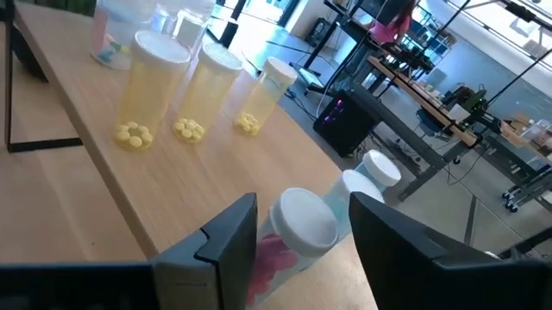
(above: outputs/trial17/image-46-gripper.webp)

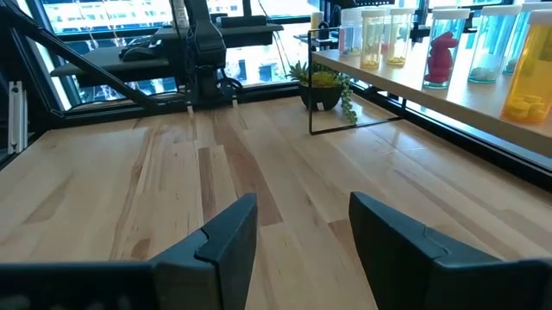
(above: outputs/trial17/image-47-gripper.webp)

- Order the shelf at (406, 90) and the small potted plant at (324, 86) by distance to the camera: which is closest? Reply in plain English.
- Of the shelf at (406, 90) and the small potted plant at (324, 86), the shallower in depth is the shelf.
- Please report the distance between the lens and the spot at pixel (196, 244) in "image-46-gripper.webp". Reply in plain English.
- The spot at pixel (196, 244) in "image-46-gripper.webp" is at a depth of 0.07 meters.
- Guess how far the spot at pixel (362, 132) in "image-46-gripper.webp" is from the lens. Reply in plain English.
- The distance from the camera to the spot at pixel (362, 132) in "image-46-gripper.webp" is 2.57 meters.
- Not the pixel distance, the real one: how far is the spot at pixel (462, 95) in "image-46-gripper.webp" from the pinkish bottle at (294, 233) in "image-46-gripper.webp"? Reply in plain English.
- Straight-line distance, the spot at pixel (462, 95) in "image-46-gripper.webp" to the pinkish bottle at (294, 233) in "image-46-gripper.webp": 2.84 meters.
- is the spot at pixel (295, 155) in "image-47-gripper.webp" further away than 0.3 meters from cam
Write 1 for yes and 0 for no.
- 1
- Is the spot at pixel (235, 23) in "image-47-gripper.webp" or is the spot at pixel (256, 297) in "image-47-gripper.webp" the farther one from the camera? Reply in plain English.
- Seen from the camera, of the spot at pixel (235, 23) in "image-47-gripper.webp" and the spot at pixel (256, 297) in "image-47-gripper.webp" the further one is the spot at pixel (235, 23) in "image-47-gripper.webp".
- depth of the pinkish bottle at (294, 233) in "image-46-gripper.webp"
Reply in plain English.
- In camera coordinates, the pinkish bottle at (294, 233) in "image-46-gripper.webp" has a depth of 0.09 meters.
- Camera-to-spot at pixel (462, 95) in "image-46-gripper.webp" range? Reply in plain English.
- The spot at pixel (462, 95) in "image-46-gripper.webp" appears at a camera distance of 2.41 meters.
